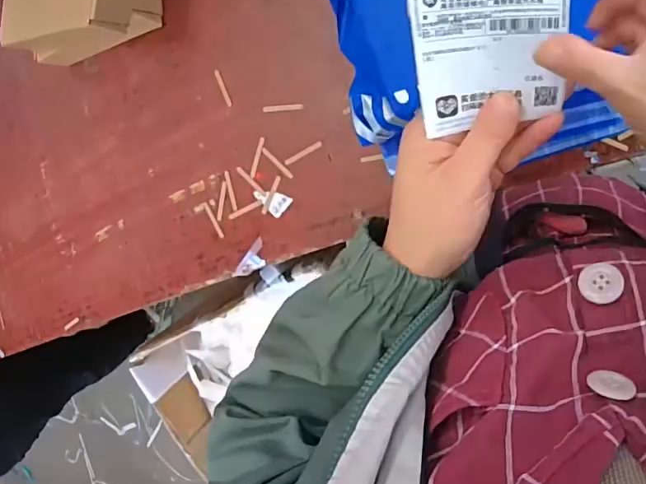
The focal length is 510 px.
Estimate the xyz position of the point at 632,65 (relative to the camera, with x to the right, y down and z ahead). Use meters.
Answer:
(0.136, -0.083, 0.187)

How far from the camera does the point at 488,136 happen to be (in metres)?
0.249

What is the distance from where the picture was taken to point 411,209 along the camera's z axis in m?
0.274

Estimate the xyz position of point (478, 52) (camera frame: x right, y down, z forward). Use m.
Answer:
(0.075, -0.096, 0.232)

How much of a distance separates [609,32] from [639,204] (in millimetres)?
216

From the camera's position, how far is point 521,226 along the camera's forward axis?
39.4cm

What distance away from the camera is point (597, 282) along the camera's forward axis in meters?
0.229

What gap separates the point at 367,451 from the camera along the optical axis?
7.85 inches

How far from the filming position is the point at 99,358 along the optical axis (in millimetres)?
1456

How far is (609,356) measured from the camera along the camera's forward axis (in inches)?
8.26

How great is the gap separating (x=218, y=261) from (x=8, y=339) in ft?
2.001

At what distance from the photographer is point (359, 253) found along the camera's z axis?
0.300 meters

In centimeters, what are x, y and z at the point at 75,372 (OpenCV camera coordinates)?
(-76.2, 37.6, 136.7)

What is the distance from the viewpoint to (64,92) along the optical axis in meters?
0.684
